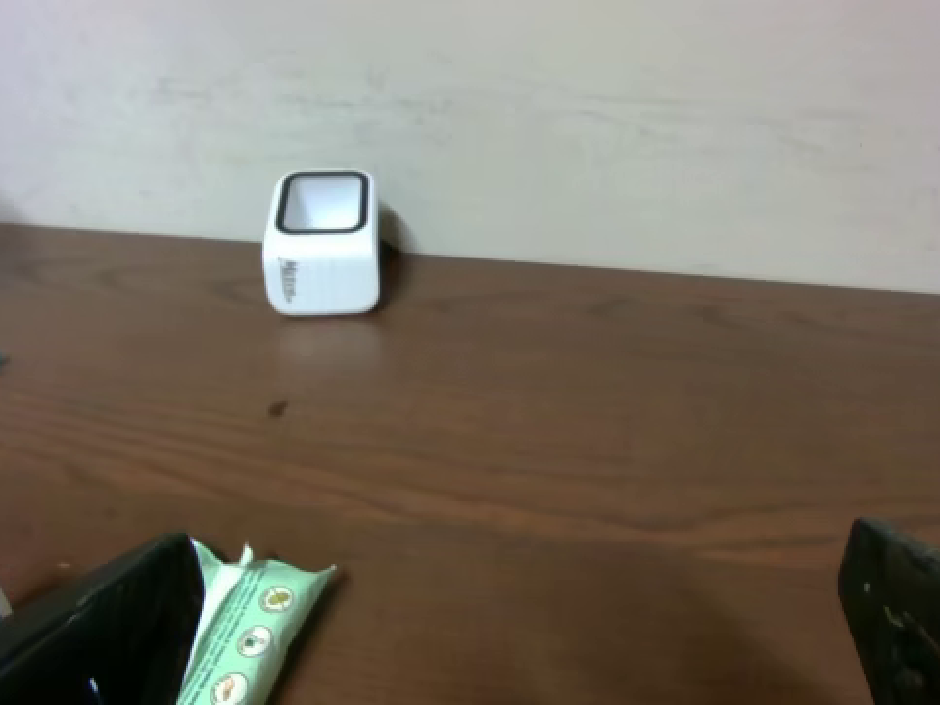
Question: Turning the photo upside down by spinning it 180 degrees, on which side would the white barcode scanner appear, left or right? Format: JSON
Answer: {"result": "right"}

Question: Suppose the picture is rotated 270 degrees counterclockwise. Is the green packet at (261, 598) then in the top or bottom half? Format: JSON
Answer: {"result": "top"}

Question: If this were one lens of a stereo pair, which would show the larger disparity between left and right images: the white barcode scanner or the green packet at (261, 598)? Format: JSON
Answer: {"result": "the green packet"}

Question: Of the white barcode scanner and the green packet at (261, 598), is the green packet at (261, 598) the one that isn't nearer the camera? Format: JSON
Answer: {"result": "no"}

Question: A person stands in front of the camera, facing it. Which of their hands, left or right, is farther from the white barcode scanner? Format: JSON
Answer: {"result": "left"}

